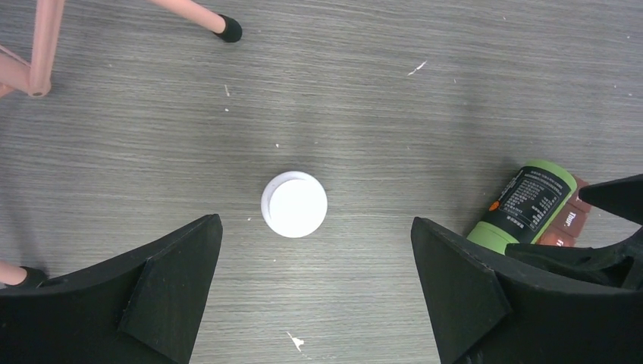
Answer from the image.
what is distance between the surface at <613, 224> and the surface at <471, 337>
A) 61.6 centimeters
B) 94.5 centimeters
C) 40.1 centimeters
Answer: C) 40.1 centimeters
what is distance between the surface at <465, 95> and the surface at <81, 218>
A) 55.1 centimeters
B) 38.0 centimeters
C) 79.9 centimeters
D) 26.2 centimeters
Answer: B) 38.0 centimeters
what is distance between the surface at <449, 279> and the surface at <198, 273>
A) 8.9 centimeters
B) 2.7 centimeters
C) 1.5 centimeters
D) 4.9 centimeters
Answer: A) 8.9 centimeters
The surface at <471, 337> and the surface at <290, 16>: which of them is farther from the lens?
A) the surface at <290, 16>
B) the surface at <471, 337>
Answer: A) the surface at <290, 16>
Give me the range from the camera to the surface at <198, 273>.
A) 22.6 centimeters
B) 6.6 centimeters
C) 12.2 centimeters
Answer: C) 12.2 centimeters
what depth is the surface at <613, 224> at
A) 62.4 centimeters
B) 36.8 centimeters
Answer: B) 36.8 centimeters
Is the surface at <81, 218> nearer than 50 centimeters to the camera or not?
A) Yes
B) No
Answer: A) Yes
